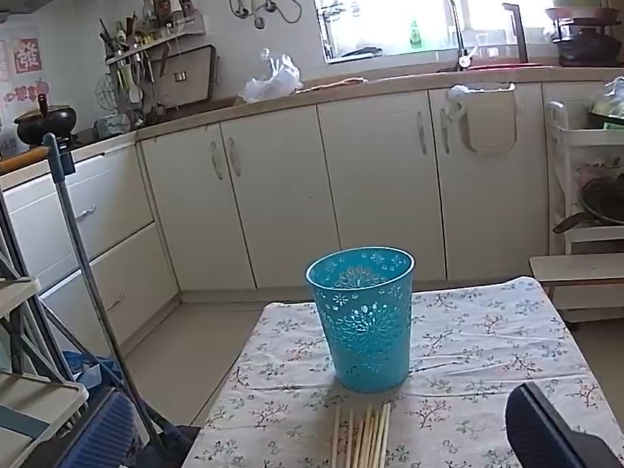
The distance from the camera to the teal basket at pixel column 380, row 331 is 54.4 centimeters.
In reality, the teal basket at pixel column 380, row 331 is 11.0 centimeters wide.
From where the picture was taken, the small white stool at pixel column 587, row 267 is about 111.7 centimeters away.
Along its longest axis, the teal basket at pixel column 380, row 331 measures 19.5 centimeters.
